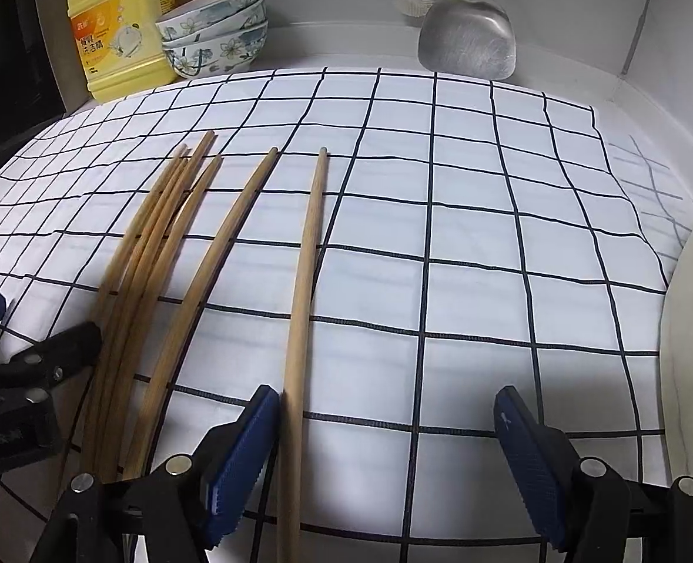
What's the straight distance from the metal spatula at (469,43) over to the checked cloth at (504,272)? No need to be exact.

The metal spatula at (469,43) and the checked cloth at (504,272) are 25 centimetres apart.

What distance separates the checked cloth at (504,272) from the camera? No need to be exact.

The checked cloth at (504,272) sits 16 centimetres from the camera.

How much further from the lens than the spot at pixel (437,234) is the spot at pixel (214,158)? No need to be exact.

From the camera, the spot at pixel (214,158) is more distant than the spot at pixel (437,234) by 5 centimetres.

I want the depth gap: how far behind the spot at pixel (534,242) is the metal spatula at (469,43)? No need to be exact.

The difference in camera distance, the metal spatula at (469,43) minus the spot at pixel (534,242), is 10 centimetres.

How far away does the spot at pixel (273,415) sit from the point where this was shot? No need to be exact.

In camera coordinates, the spot at pixel (273,415) has a depth of 11 centimetres.

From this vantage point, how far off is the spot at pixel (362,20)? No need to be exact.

The spot at pixel (362,20) lies at roughly 34 centimetres from the camera.

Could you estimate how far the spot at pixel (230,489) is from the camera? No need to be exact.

The range from the camera to the spot at pixel (230,489) is 7 centimetres.

